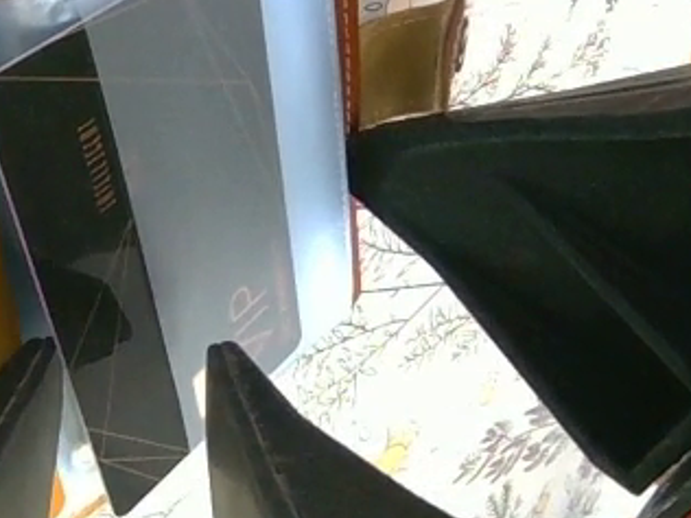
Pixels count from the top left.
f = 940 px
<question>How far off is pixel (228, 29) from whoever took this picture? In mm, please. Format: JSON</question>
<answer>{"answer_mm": 144}</answer>
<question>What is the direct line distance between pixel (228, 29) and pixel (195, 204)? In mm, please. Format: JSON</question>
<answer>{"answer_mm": 28}</answer>
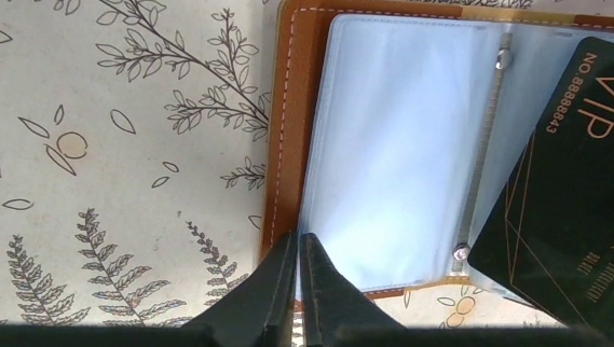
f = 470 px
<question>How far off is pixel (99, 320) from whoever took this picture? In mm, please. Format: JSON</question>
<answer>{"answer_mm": 141}</answer>
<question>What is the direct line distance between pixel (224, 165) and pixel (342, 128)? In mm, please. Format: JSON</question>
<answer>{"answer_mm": 36}</answer>
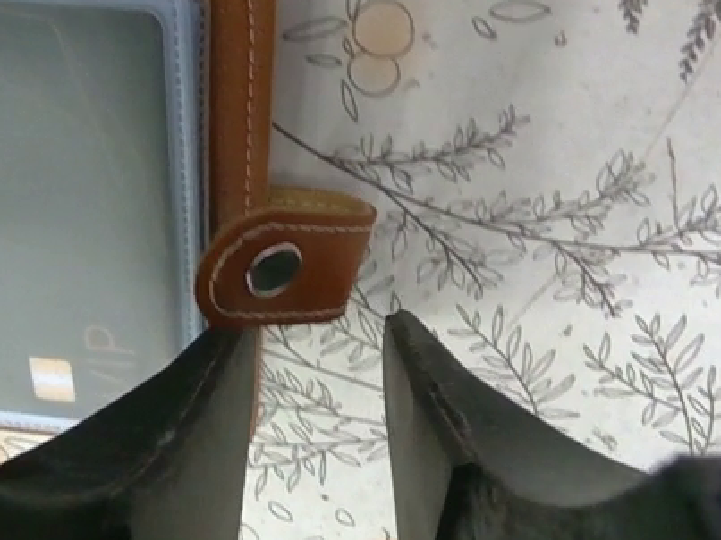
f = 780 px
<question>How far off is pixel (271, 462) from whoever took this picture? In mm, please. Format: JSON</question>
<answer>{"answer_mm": 179}</answer>
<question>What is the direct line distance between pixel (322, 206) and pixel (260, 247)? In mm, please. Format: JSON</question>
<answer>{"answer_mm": 15}</answer>
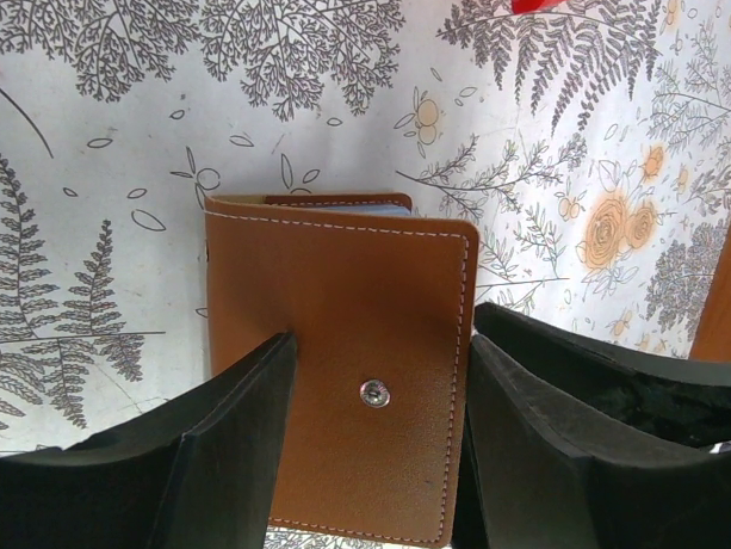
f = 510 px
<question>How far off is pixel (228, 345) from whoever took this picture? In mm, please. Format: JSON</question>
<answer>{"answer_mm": 151}</answer>
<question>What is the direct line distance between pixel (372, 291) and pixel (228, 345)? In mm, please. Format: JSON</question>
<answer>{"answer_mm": 47}</answer>
